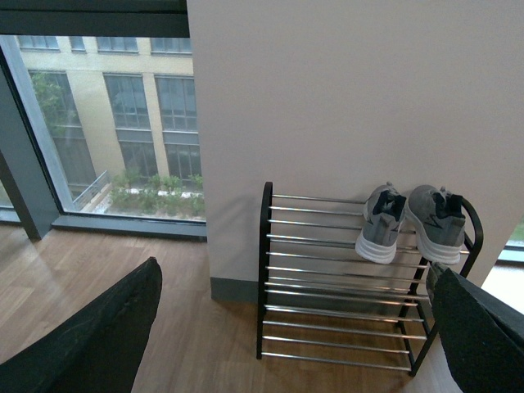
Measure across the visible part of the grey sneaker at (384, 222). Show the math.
True span ~ 7.3 cm
Edges: (365, 218), (400, 226)
Apparent span = sqrt((400 - 365)**2 + (226 - 218)**2) = 36 px
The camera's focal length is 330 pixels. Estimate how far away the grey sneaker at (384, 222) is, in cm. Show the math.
Distance = focal length * true span / apparent span = 330 * 7.3 / 36 = 66.9 cm
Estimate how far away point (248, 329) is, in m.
1.02
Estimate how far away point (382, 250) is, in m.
0.70
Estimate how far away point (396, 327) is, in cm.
100.1
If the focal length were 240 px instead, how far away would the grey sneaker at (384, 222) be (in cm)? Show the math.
Distance = focal length * true span / apparent span = 240 * 7.3 / 36 = 48.7 cm
